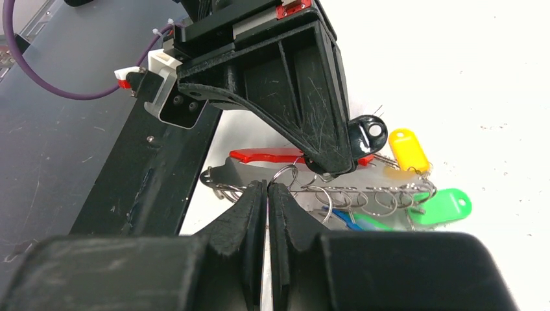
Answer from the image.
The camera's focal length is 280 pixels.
you're the gripper. is the yellow tag at (405, 146) less than 4 inches from your fingertips? Return a boolean. False
Which way is the green tag at (447, 207) from the fingertips, left or right, and how far? Right 5.1 inches.
find the forward offset of the green tag at (447, 207) from the fingertips along the gripper's pointing direction 0.7 inches.
